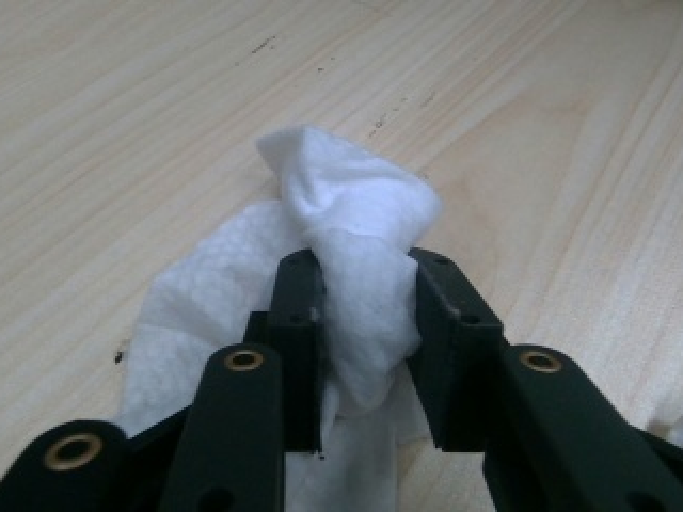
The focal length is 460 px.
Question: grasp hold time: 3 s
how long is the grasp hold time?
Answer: The grasp hold time is 3 s.

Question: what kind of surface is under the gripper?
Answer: It's a light wood-grain surface with a few small dark marks.

Question: the depth at the surface at x=233, y=446? Answer in centimeters. Round it. Reply in plain English.
Answer: It's 5 centimeters away.

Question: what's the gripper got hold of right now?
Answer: It's pinching a white tissue or wipe between its jaws.

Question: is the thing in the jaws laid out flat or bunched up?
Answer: It's bunched up and crumpled where the jaws grip it.

